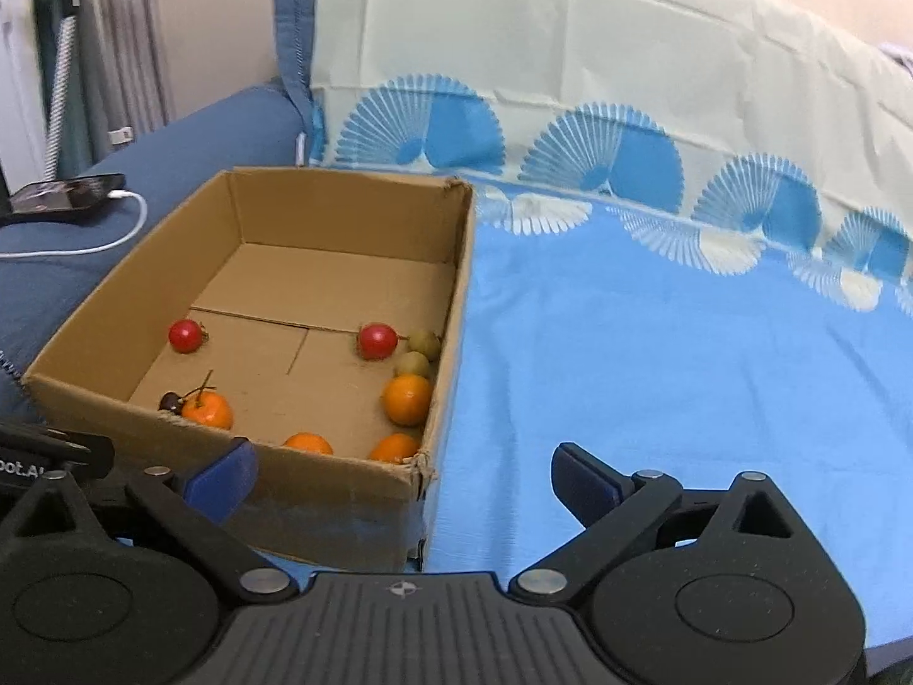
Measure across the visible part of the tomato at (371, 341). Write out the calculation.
Real size ~ 3.5 cm
Edges: (357, 341), (397, 341)
Size in the image = 397 - 357 = 40 px
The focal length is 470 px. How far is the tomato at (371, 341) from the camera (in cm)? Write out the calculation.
Depth = focal length * real size / size in the image = 470 * 3.5 / 40 = 41.1 cm
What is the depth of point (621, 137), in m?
0.631
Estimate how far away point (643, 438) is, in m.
0.374
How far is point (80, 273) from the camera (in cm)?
33.7
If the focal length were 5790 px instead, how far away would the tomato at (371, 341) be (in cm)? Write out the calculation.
Depth = focal length * real size / size in the image = 5790 * 3.5 / 40 = 506.6 cm
